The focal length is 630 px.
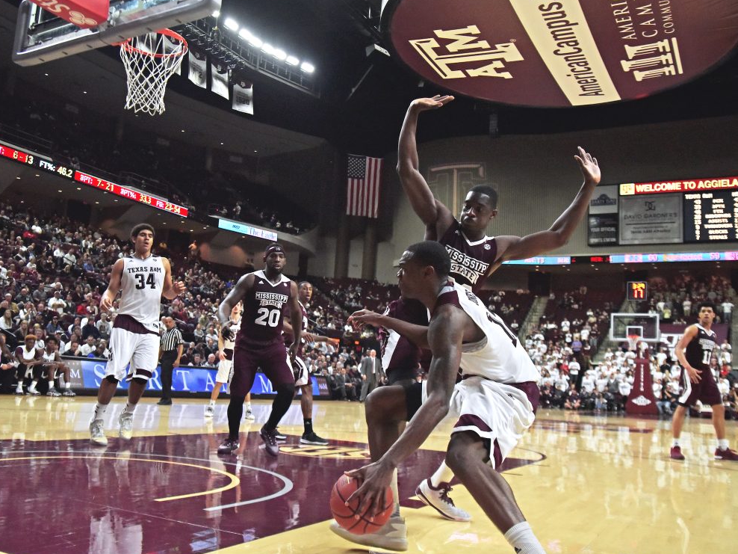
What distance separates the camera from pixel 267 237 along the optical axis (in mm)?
31268

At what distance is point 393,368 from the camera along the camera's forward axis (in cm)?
354

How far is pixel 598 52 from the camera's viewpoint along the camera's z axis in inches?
486

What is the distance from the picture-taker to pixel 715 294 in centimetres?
2817

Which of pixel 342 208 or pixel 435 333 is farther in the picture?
pixel 342 208

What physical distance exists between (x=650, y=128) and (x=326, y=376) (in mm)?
20388

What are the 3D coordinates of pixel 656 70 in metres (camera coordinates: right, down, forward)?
(5.96, -4.28, 13.12)

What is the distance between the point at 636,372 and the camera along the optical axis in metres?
18.8

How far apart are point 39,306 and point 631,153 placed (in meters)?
26.2

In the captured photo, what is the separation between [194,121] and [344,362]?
50.1 feet

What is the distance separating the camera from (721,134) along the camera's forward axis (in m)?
28.5

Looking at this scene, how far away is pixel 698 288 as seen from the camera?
29.0 metres

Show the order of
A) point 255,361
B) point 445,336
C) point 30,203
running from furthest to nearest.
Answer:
1. point 30,203
2. point 255,361
3. point 445,336

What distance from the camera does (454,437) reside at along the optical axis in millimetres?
2526

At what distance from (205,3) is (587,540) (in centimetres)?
660

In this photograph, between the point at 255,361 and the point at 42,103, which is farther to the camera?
the point at 42,103

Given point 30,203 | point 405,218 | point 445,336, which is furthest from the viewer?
point 405,218

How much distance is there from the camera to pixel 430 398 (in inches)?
93.4

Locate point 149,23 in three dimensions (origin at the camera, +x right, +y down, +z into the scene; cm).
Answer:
(-266, -306, 750)

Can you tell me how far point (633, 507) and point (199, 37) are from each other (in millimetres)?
22351

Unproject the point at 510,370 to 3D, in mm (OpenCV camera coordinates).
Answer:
(621, 410, 2765)

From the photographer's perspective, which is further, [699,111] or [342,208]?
[342,208]

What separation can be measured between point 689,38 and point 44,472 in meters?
12.5
